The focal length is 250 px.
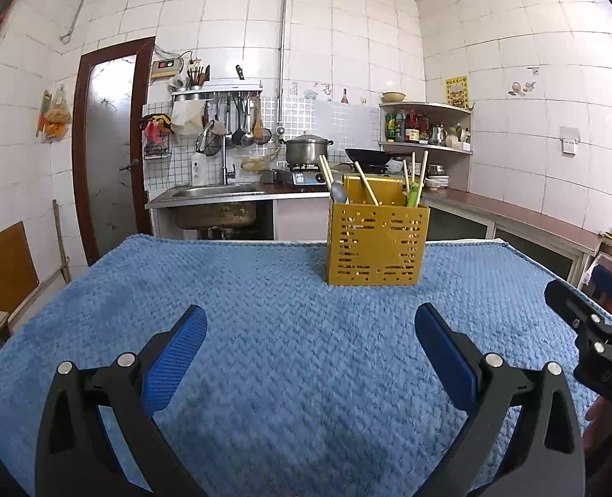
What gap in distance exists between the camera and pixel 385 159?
1.453 metres

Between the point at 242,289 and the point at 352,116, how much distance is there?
1.776m

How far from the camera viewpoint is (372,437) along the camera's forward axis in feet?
0.518

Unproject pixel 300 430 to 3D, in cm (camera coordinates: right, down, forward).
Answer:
(-0.5, 14.8, 16.7)

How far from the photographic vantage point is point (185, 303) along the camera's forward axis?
1.073 feet

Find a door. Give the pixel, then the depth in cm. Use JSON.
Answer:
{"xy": [107, 150], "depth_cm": 127.7}

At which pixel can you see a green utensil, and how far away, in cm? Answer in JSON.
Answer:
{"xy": [413, 196], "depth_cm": 39.7}

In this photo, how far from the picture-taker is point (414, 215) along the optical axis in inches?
13.93

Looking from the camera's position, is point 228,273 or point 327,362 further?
point 228,273

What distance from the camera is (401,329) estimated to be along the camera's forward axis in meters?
0.290

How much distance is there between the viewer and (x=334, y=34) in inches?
56.33

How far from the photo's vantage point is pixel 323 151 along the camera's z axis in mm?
1351

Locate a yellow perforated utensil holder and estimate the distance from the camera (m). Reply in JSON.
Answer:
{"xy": [377, 245], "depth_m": 0.372}

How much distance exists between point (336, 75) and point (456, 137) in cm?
100.9

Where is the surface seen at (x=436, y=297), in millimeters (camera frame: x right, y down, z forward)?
(206, 78, 358)

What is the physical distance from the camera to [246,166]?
5.101ft

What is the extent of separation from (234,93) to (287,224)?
37.12 inches

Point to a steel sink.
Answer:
(211, 191)

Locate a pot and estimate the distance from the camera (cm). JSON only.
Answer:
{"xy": [307, 149], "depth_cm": 131.8}

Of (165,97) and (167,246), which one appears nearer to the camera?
(167,246)

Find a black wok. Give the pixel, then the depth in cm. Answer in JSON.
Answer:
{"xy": [367, 155], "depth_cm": 145.1}

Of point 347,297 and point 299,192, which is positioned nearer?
point 347,297

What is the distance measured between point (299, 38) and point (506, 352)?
6.692 ft
